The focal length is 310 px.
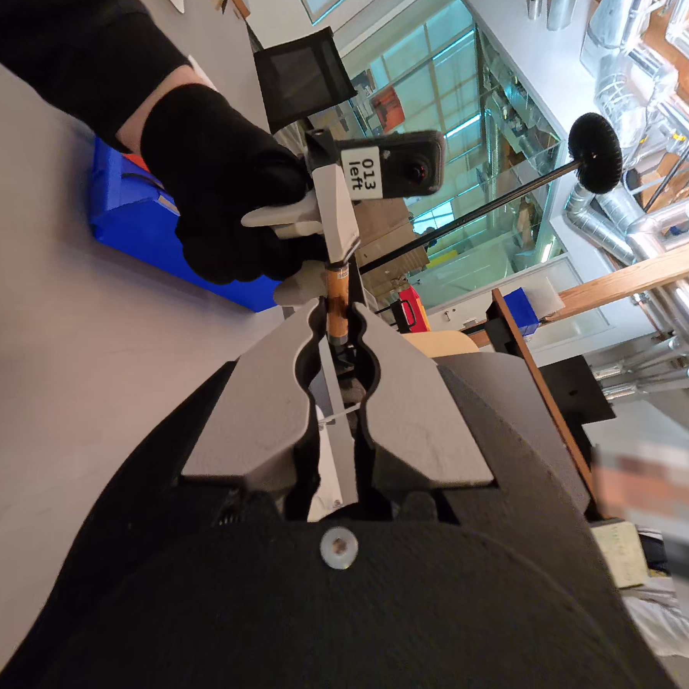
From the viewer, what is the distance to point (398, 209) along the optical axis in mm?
3382

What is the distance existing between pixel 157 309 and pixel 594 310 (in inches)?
171.67

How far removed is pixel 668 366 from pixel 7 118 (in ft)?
14.909

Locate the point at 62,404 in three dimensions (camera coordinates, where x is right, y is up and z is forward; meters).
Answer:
(-0.237, -0.049, 0.256)

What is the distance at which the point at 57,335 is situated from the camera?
270 millimetres

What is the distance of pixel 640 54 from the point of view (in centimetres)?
223.2

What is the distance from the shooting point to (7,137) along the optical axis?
287mm

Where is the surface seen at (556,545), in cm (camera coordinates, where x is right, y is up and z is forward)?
(3.7, -3.5, 5.6)

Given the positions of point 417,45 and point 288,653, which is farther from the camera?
point 417,45

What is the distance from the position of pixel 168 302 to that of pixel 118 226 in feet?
0.339

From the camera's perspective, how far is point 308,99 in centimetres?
131.9

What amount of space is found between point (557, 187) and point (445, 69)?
288.3 cm

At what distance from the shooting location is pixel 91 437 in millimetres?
266

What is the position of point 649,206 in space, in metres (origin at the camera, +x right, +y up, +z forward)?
(2.922, 1.342, 3.011)

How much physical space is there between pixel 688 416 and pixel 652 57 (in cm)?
342.8

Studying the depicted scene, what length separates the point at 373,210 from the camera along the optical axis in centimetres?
351.1

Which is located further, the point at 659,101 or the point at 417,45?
the point at 417,45

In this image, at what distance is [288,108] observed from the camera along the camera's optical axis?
1304mm

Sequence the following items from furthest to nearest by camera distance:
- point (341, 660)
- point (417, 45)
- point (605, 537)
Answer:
point (417, 45) > point (605, 537) > point (341, 660)

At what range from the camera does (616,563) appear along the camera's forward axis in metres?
1.260

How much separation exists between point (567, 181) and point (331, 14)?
3.667 m

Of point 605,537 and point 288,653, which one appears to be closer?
point 288,653

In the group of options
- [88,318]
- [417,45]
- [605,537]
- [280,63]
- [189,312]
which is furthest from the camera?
[417,45]
